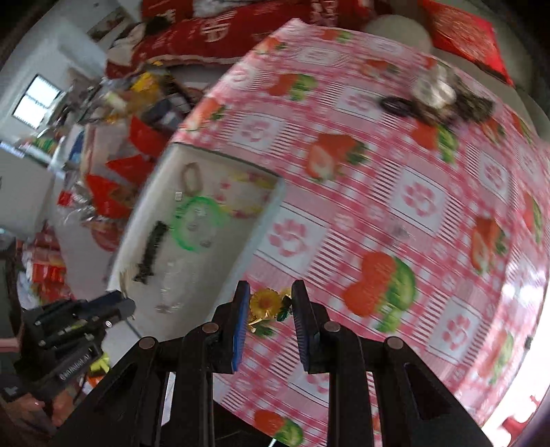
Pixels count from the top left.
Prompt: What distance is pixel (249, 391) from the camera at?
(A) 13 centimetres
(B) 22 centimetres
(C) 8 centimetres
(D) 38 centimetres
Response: B

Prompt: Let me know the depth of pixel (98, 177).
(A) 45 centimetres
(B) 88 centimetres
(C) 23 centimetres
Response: A

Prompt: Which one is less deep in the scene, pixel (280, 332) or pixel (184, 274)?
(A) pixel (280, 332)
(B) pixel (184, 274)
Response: A

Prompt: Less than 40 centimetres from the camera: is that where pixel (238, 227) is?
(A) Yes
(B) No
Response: A

